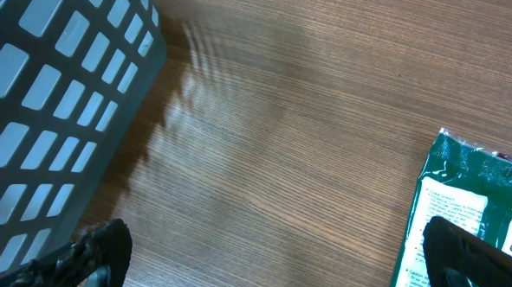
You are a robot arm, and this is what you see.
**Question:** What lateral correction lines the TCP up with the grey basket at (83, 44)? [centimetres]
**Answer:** 12.6 cm to the left.

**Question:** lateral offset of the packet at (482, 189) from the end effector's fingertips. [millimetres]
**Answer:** 172 mm to the right.

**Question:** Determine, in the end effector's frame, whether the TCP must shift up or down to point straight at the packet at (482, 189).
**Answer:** Down.

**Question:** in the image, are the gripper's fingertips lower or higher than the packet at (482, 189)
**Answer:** Lower.

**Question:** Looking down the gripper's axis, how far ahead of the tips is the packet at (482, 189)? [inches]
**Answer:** 4.7 in.

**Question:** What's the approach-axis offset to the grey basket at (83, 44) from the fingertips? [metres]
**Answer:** 0.118 m.

